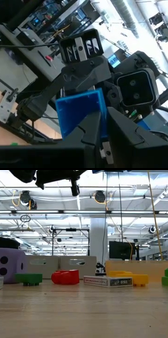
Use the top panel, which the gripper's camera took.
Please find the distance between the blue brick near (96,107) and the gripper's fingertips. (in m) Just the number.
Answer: 0.010
